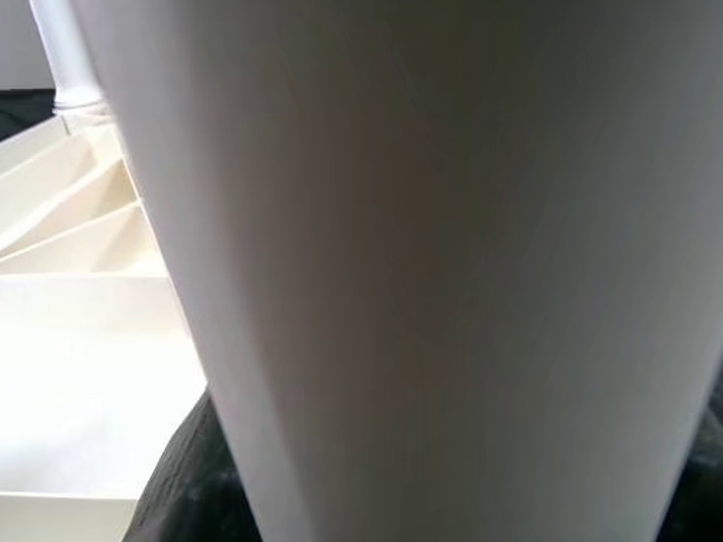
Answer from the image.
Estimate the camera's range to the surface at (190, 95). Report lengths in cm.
I'd estimate 4.4 centimetres.

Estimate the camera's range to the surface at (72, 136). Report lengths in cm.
I'd estimate 47.1 centimetres.

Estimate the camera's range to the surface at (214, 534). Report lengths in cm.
I'd estimate 6.2 centimetres.

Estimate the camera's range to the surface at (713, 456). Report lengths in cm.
I'd estimate 6.0 centimetres.

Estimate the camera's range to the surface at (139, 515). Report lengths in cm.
I'd estimate 6.2 centimetres.

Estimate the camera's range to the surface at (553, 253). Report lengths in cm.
I'd estimate 4.5 centimetres.

